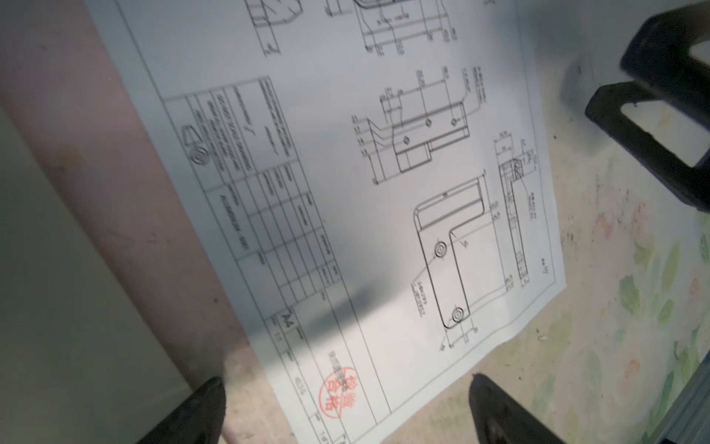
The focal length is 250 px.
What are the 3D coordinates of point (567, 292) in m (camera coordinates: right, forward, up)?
(0.174, 0.194, -0.038)

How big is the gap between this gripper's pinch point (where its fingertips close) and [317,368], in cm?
2.5

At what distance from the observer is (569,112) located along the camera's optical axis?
0.17 m

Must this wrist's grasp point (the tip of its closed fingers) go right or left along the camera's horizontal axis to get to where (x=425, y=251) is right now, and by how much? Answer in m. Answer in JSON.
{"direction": "right", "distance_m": 0.043}

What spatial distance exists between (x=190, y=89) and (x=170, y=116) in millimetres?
11

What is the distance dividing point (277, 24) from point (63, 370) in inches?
5.29

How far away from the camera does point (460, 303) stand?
0.15 meters

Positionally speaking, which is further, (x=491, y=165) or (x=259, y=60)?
(x=491, y=165)

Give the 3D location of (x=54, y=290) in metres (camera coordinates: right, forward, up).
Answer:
(-0.091, 0.077, -0.014)

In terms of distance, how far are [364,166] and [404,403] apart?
121 mm

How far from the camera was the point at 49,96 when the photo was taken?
0.07m

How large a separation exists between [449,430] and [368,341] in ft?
0.29

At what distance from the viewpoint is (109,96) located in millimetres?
79

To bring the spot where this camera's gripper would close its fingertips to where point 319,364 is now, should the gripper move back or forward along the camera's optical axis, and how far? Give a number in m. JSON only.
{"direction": "forward", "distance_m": 0.021}

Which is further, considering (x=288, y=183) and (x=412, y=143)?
(x=412, y=143)

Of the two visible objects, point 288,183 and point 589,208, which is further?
point 589,208

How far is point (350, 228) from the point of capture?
11.5 centimetres

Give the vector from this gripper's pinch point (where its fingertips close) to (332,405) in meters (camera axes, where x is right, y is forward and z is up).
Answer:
(-0.006, 0.026, -0.024)

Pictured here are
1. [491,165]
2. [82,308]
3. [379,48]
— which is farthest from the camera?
[491,165]

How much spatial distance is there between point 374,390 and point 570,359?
0.19 meters

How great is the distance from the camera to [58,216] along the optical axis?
7.6 cm

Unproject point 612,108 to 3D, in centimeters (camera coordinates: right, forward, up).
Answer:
(15.7, 14.7, 7.3)

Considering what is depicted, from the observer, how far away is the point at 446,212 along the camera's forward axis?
0.452ft

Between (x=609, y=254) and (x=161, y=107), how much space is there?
1.052 feet

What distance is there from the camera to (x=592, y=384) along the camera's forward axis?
0.22 metres

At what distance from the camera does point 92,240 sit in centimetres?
8.0

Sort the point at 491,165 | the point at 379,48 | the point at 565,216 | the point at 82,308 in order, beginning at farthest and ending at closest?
the point at 565,216
the point at 491,165
the point at 379,48
the point at 82,308
